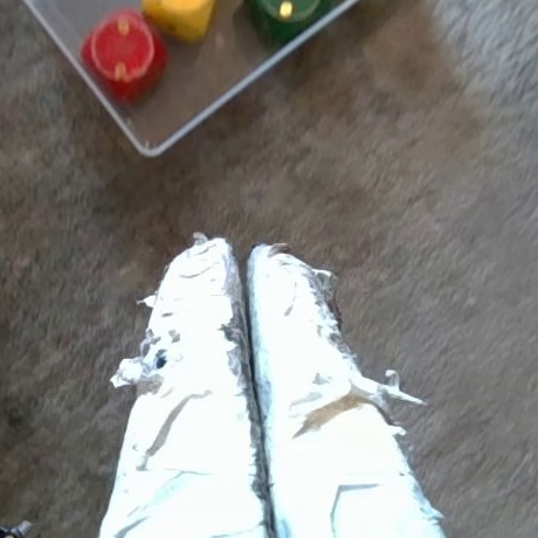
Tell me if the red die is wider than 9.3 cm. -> No.
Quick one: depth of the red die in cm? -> 54.3 cm.
